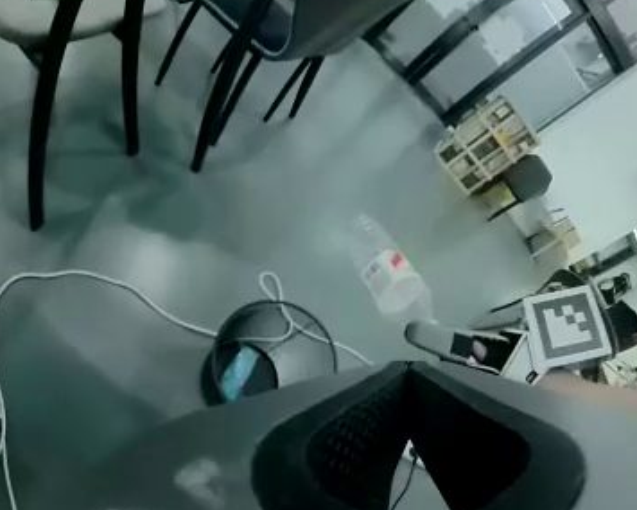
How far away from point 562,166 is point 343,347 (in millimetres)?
3772

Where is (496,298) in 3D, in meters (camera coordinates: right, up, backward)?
(1.260, -0.351, -1.685)

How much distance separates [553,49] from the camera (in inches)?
75.42

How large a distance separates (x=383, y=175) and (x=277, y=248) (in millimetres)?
913

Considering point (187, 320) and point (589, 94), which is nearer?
point (187, 320)

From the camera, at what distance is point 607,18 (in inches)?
50.50

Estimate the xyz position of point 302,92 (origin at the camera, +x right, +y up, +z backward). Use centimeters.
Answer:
(-10.8, 73.7, -115.6)

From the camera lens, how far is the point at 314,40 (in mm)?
605

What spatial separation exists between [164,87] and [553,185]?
4.184m

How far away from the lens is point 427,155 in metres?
2.184

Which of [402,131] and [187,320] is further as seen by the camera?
[402,131]

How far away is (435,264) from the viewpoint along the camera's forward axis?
1.419 metres

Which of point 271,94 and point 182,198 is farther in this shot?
point 271,94

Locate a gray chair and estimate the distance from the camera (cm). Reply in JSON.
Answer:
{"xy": [316, 6], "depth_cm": 49.1}

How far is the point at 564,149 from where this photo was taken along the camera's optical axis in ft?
7.811

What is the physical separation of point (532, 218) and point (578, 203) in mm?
752

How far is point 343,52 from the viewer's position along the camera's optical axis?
2.207 meters

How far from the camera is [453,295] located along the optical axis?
1.376 metres
